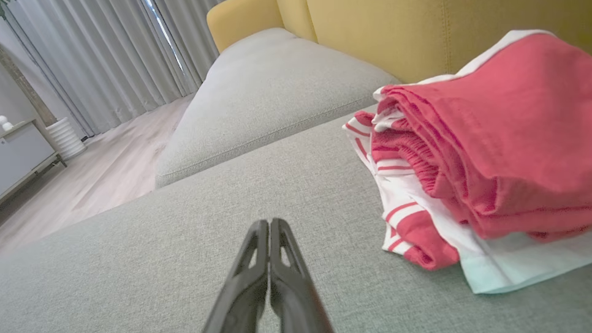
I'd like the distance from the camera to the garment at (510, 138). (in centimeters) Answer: about 16 centimetres
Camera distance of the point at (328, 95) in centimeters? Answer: about 61 centimetres
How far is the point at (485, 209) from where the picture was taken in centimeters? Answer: about 15 centimetres
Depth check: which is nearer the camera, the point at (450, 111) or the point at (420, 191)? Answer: the point at (450, 111)
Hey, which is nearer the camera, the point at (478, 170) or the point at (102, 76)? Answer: the point at (478, 170)
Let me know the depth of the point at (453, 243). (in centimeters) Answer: about 17 centimetres
